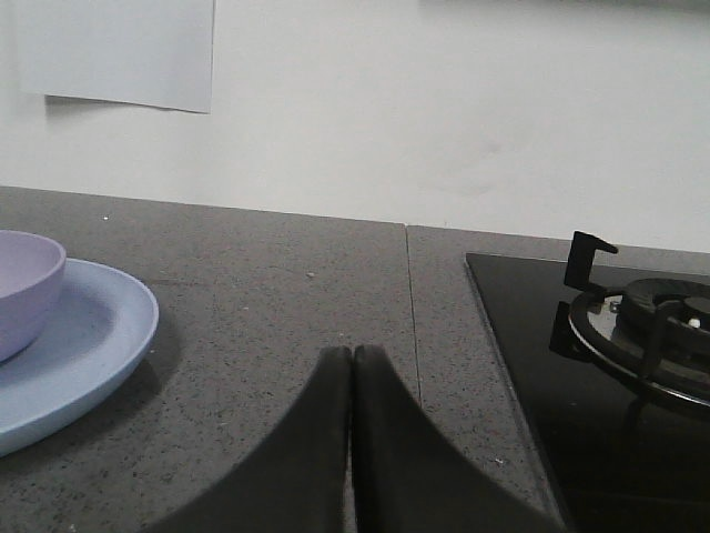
**Question:** Now find how far the spot at 19,249 is from the plate seen at 94,344. Use cm. Reply in plain English.
**Answer:** The distance from the plate seen at 94,344 to the spot at 19,249 is 8.7 cm.

**Question:** How far is the black gas hob seen at 621,366 from me, looking through this camera, in cm? Reply in plain English.
**Answer:** The camera is separated from the black gas hob seen at 621,366 by 37.1 cm.

**Question:** please estimate depth for the plate seen at 94,344
Use cm. Reply in plain English.
**Answer:** Looking through the camera, the plate seen at 94,344 is about 33.8 cm away.

**Question:** Next, the distance between the spot at 312,92 and the black gas hob seen at 621,366. Use cm. Reply in plain English.
**Answer:** The spot at 312,92 and the black gas hob seen at 621,366 sit about 42.5 cm from each other.

**Question:** farther from camera: the spot at 321,202 or the spot at 171,429? Reply in plain English.
**Answer:** Measured from the camera, the farther of the spot at 321,202 and the spot at 171,429 is the spot at 321,202.

**Question:** Distance of the spot at 19,249 from the lens, in cm? Reply in plain English.
**Answer:** The distance between the lens and the spot at 19,249 is 36.1 cm.

